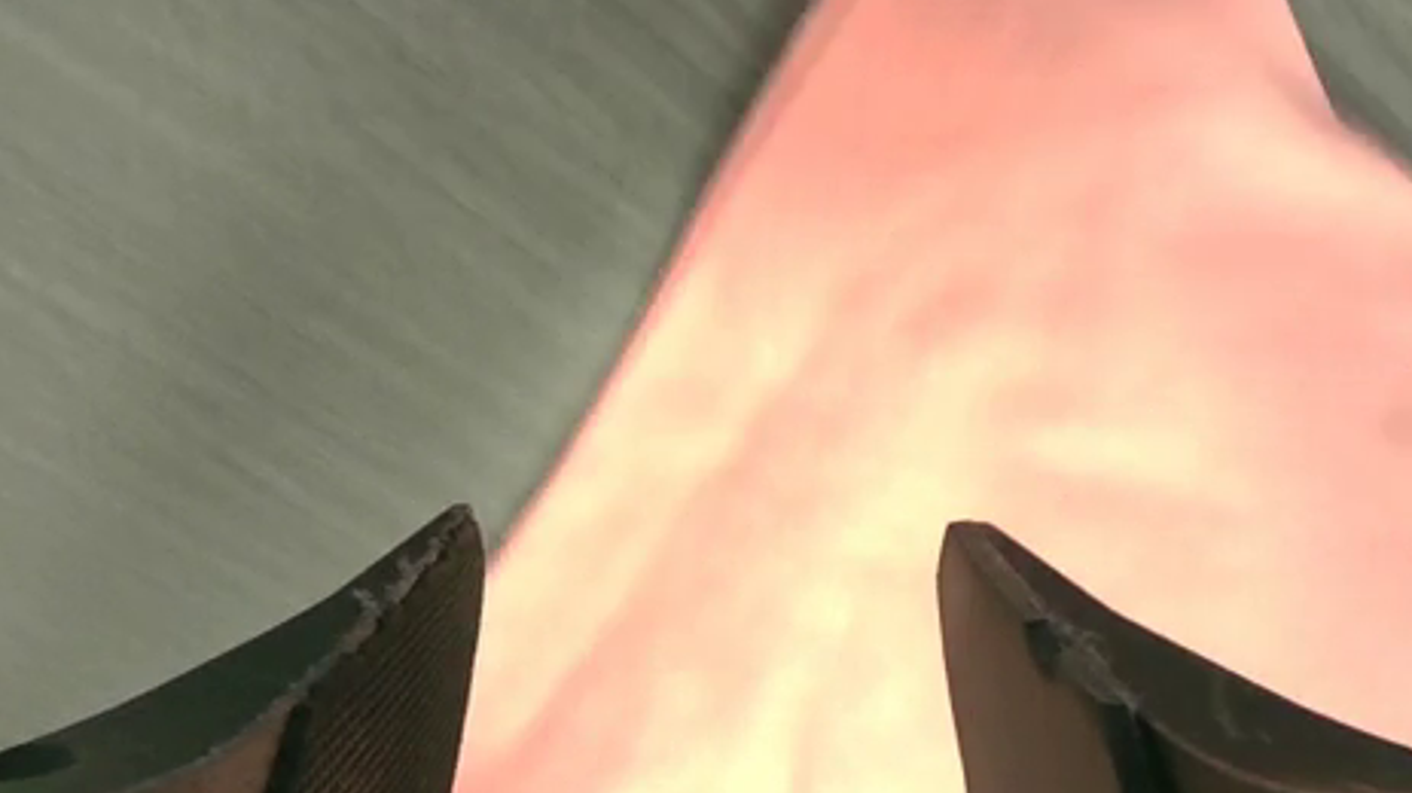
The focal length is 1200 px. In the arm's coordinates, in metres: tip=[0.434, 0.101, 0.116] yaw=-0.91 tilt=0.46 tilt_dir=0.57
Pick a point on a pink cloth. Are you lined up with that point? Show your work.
Pink cloth: at (1044, 263)
Spot straight below the gripper: (703, 276)
Gap right in the picture: about 0.067 m
Gap up in the picture: about 0.002 m
Picture right, in the arm's axes = (cos(yaw), sin(yaw)) = (cos(-0.91), sin(-0.91)) = (0.614, -0.790)
Picture up, in the arm's axes = (-sin(yaw), cos(yaw)) = (0.790, 0.614)
Move = gap right * picture right + gap up * picture up = 0.067 * (0.614, -0.790) + 0.002 * (0.790, 0.614) = (0.043, -0.052) m
New position = tip + move = (0.434, 0.101) + (0.043, -0.052) = (0.477, 0.049) m
Distance to move = sqrt(0.043^2 + (-0.052)^2) = 0.067 m
Lined up (within 0.02 m)? 0.067 >= 0.02, so no
